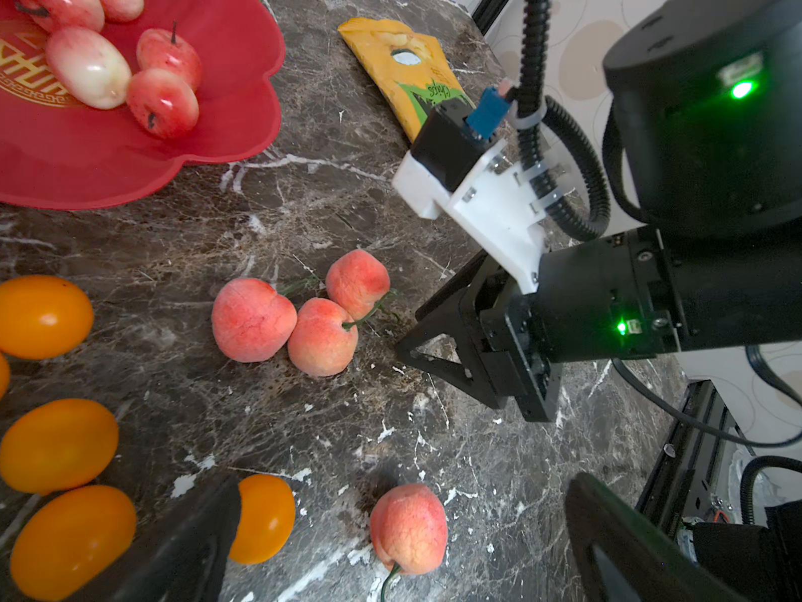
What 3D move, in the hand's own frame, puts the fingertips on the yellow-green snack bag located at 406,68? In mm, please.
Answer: right: 6mm, up: 134mm, forward: 377mm
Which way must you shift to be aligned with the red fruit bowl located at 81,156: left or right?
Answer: left
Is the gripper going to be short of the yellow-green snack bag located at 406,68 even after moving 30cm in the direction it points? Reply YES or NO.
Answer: YES
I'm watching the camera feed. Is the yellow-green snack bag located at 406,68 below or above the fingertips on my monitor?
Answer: above
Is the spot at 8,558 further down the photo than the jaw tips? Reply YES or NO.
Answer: YES
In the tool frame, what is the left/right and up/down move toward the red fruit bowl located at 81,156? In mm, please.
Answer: left: 179mm, up: 70mm
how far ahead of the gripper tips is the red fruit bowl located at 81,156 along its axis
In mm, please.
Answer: 141mm
